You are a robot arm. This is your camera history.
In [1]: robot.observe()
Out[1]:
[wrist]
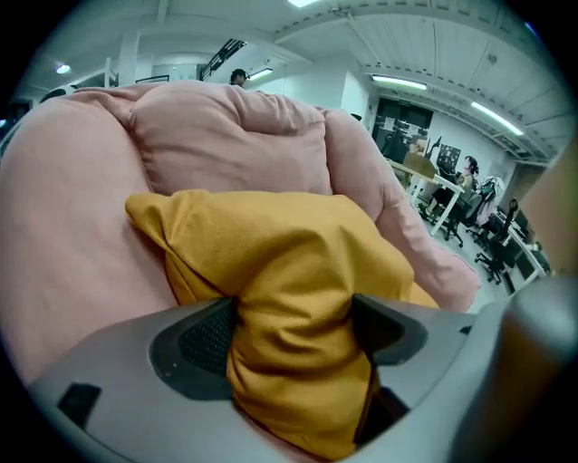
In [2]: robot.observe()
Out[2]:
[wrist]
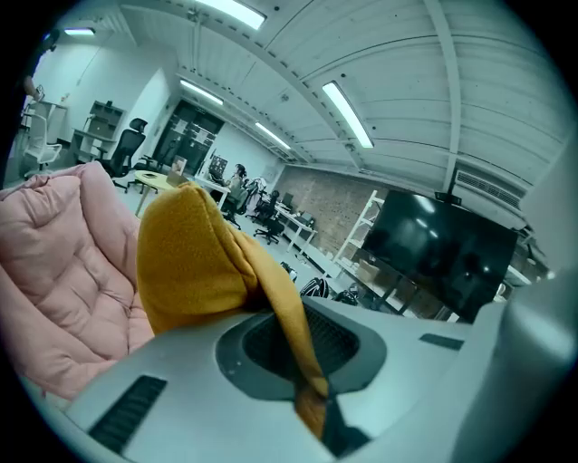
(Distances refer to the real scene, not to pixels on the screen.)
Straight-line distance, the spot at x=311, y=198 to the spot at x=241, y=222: 212.3cm.
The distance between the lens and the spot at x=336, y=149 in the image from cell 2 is 304.5cm.
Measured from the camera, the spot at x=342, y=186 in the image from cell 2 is 335.5cm away.
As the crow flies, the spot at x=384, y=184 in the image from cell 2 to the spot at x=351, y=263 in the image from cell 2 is 199.6cm.
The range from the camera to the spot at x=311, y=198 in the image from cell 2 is 400.2cm.
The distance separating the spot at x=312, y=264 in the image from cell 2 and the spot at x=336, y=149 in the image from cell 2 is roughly 297.0cm.
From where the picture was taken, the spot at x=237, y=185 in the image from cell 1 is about 14.3cm away.
